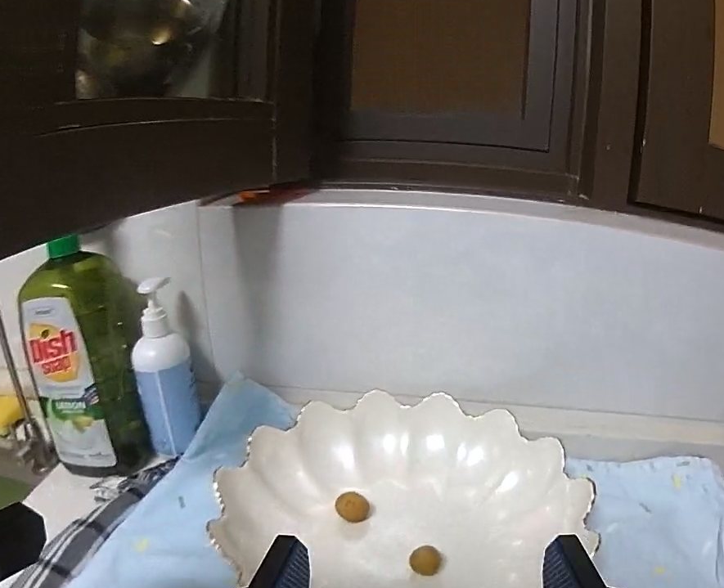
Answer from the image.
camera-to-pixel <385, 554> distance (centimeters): 34.7
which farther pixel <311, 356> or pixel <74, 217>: pixel <311, 356>
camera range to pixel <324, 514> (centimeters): 39.1
